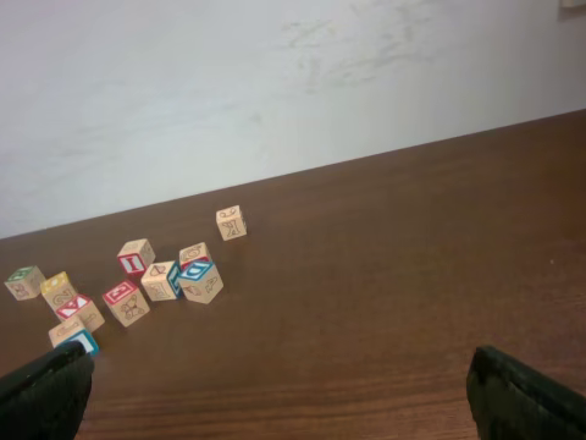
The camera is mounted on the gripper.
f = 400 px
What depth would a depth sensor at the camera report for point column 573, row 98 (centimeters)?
Approximately 57.2 cm
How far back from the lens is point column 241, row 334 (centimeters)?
Approximately 35.0 cm
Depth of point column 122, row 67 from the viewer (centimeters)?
Approximately 54.7 cm
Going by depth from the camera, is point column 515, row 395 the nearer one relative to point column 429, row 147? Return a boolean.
True
